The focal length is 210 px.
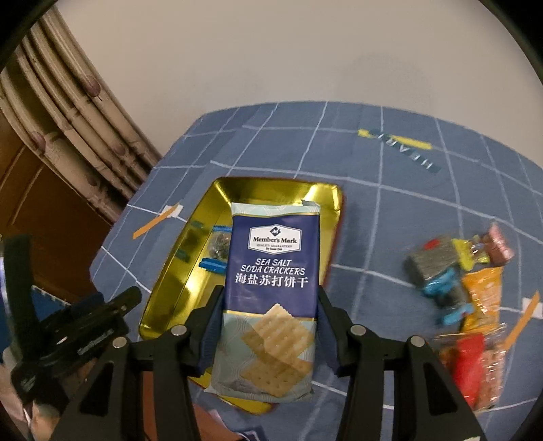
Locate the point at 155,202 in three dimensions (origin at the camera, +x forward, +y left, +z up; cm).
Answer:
(39.1, 23.5, 6.8)

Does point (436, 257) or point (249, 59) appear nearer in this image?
point (436, 257)

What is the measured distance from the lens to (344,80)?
0.327 m

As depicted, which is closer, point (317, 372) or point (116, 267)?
point (317, 372)

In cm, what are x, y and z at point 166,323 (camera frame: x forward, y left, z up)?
(23.1, 13.2, -11.5)

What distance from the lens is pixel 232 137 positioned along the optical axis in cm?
42.2

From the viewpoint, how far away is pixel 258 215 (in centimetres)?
12.3

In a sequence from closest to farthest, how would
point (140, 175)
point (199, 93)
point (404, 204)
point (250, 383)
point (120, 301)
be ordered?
1. point (250, 383)
2. point (120, 301)
3. point (404, 204)
4. point (199, 93)
5. point (140, 175)

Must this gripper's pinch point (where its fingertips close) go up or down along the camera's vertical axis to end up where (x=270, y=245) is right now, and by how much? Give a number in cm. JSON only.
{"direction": "up", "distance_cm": 3.0}

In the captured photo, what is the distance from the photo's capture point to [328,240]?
0.232m

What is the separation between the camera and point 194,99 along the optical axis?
0.534 metres

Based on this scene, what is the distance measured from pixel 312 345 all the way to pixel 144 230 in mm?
380

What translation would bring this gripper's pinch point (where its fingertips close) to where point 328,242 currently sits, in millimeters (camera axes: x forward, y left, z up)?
(101, -68, 28)

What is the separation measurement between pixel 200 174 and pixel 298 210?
0.321m

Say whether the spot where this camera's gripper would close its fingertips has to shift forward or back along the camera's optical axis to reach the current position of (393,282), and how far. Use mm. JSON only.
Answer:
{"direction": "forward", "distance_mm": 55}

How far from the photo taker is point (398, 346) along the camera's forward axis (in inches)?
2.60

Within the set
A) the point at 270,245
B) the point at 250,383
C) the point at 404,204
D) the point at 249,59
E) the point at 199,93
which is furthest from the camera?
the point at 199,93

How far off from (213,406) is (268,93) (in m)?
0.613

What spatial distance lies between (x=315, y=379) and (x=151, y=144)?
1128 mm

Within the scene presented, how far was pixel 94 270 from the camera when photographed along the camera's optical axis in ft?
1.176

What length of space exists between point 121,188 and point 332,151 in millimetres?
948

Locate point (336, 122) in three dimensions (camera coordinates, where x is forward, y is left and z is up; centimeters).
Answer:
(34.3, -13.3, 21.5)

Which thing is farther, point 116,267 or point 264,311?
point 116,267

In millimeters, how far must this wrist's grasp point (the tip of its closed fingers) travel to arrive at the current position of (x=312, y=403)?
132

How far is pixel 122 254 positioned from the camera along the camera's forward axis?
347 mm

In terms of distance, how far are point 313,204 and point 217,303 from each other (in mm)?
79

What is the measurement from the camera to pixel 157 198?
1.304 ft
